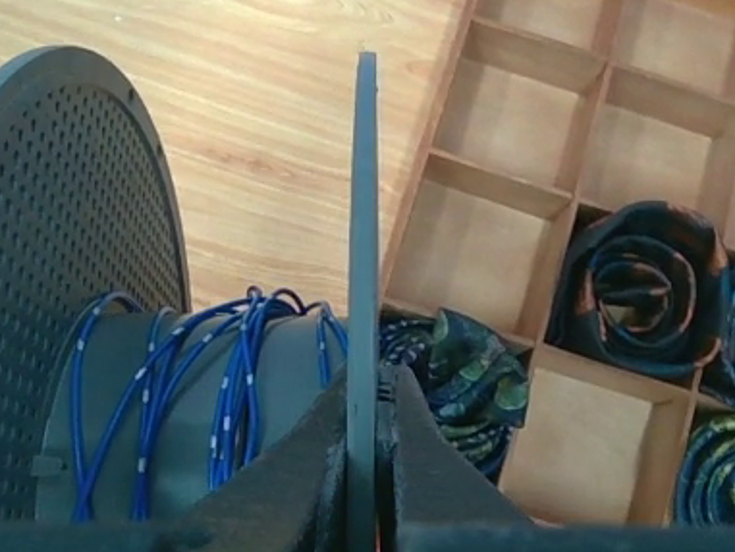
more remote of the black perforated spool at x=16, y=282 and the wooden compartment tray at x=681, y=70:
wooden compartment tray
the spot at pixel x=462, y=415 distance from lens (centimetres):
40.0
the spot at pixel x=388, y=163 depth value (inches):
19.3
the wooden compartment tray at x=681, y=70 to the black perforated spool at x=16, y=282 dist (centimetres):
46.3
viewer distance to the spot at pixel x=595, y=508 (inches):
17.5
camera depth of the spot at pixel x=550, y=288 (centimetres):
43.3
